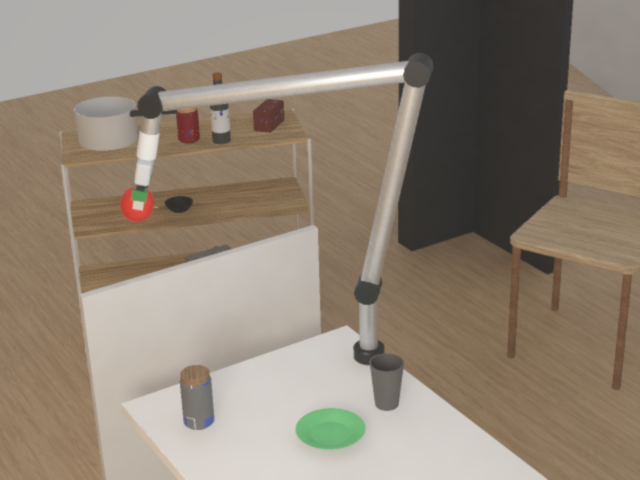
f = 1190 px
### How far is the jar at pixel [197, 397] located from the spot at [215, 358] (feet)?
1.4

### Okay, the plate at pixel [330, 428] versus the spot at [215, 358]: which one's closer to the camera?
plate at pixel [330, 428]

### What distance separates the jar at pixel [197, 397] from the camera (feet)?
8.4

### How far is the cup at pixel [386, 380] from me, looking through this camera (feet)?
8.5

